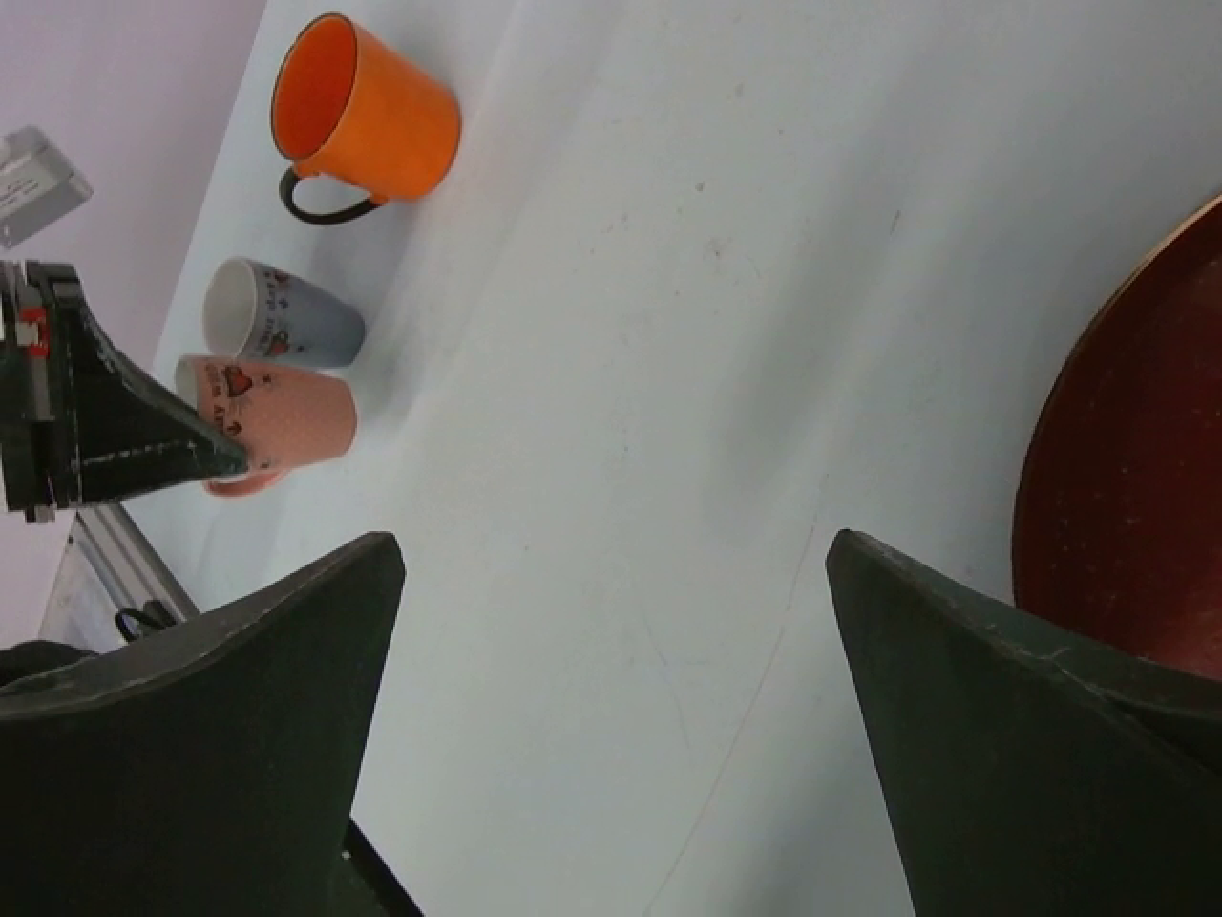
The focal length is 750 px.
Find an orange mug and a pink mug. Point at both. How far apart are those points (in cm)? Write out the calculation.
Orange mug: pixel (363, 119), depth ≈ 43.3 cm
Pink mug: pixel (291, 415), depth ≈ 41.5 cm
Difference in the image plane ≈ 17.7 cm
Depth difference = 43.3 − 41.5 = 1.8 cm
Distance = √(difference in the image plane² + depth difference²) = √(17.7² + 1.8²) = 17.8 cm
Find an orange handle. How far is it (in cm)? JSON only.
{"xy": [222, 488], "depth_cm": 42.5}
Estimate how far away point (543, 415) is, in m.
0.429
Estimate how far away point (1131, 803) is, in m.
0.063
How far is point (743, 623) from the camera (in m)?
0.347
